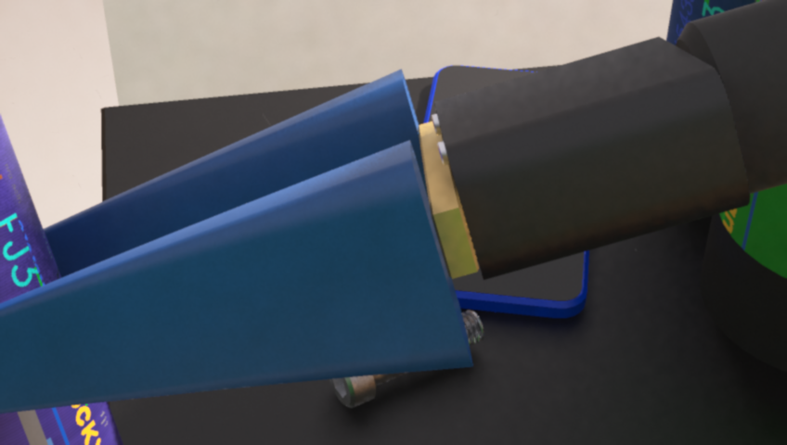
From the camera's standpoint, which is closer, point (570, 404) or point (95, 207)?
point (95, 207)

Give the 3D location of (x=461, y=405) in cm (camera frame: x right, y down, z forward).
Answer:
(2.3, 6.2, 45.4)

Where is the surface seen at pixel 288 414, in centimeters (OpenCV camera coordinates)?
(-3.5, 6.4, 45.1)

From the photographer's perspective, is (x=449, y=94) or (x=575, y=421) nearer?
(x=575, y=421)

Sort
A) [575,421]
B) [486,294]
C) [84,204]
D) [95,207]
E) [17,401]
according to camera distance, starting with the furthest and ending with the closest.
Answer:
[84,204]
[486,294]
[575,421]
[95,207]
[17,401]

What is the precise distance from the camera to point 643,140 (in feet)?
0.870

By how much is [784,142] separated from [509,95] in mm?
62

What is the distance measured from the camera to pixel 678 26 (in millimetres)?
512

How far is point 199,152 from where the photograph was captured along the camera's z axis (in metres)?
0.560

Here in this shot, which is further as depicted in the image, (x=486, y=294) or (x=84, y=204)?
(x=84, y=204)

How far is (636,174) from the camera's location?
0.267 m

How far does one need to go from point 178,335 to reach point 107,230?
0.297ft

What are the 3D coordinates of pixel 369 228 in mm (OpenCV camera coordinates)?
(-4, 1, 241)

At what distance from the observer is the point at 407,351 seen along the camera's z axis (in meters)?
0.247

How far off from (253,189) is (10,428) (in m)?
0.086

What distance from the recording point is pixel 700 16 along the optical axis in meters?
0.497

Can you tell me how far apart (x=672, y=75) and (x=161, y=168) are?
0.317m

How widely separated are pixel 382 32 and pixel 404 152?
2.136 feet

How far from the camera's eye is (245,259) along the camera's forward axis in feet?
0.820

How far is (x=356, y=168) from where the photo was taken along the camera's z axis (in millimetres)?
252

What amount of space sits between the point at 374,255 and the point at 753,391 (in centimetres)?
25.6

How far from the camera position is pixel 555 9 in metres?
0.901

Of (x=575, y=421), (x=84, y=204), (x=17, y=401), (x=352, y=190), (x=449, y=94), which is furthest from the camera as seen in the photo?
(x=84, y=204)
